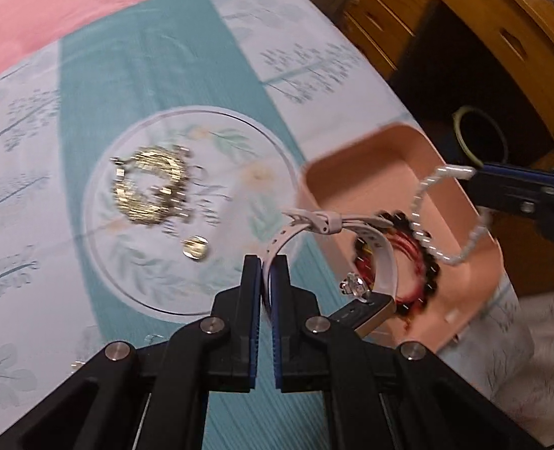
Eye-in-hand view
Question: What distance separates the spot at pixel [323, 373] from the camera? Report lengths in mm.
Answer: Roughly 70mm

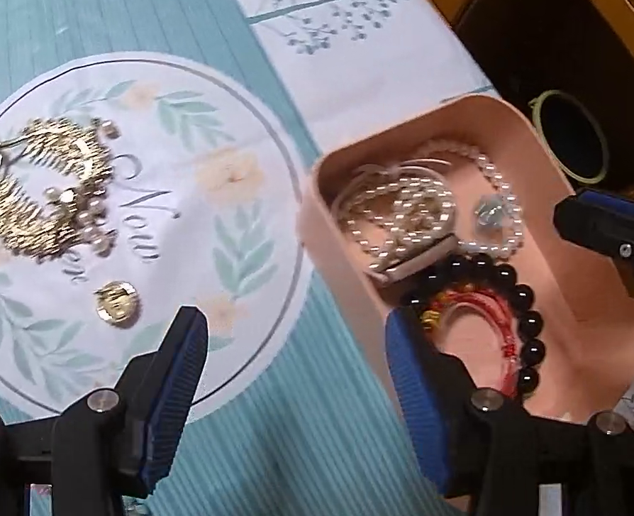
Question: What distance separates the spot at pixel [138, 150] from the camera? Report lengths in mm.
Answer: Roughly 208mm

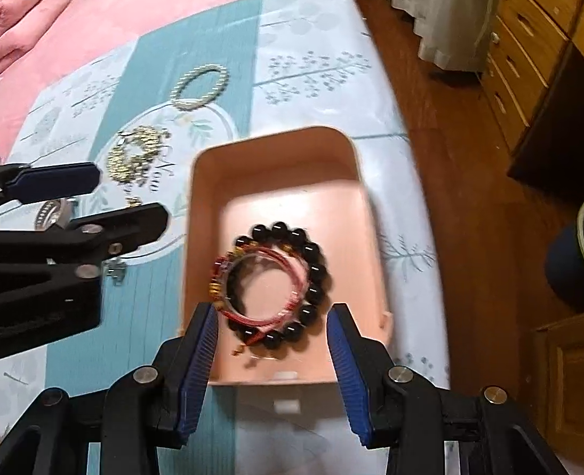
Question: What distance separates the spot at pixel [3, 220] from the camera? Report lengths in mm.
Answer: Roughly 380mm

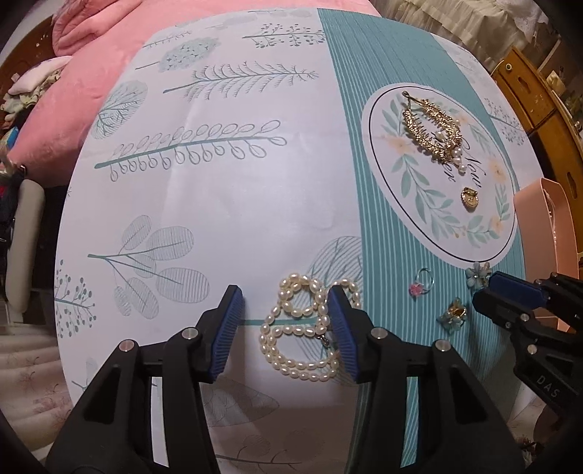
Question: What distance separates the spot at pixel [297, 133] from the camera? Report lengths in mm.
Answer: Roughly 162mm

